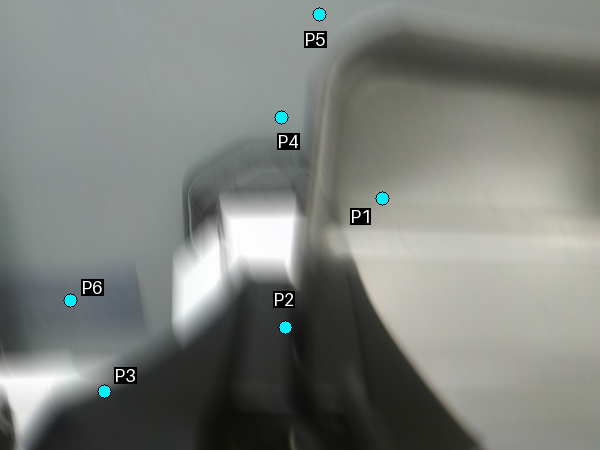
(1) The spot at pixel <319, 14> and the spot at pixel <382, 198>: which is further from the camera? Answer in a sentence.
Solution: Depth comparison of the spot at pixel <319, 14> and the spot at pixel <382, 198>: the farther is the spot at pixel <319, 14>.
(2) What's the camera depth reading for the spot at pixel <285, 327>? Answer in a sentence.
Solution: The spot at pixel <285, 327> is at a depth of 0.097 m.
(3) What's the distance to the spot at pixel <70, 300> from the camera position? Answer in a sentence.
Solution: The picture puts the spot at pixel <70, 300> at a depth of 0.924 m.
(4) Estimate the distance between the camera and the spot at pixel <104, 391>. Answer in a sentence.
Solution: Measured from the camera, the spot at pixel <104, 391> is 0.067 m away.
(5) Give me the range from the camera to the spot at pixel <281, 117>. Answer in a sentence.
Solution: In this image, the depth of the spot at pixel <281, 117> is roughly 1.075 m.
